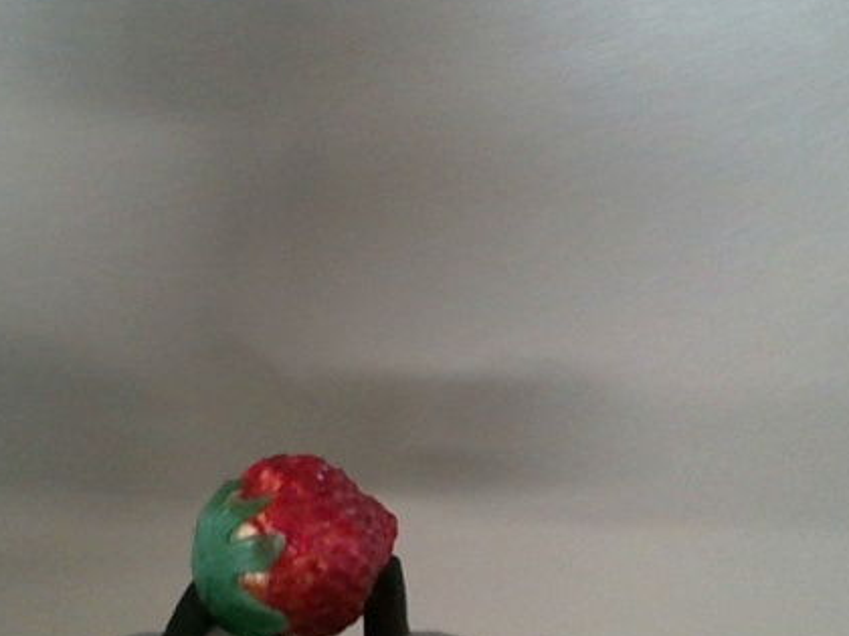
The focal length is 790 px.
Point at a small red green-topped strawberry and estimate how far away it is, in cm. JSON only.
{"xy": [294, 542], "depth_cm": 12.2}
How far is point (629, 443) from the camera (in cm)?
19.7
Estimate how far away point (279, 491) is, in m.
0.127
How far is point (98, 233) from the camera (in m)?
0.186
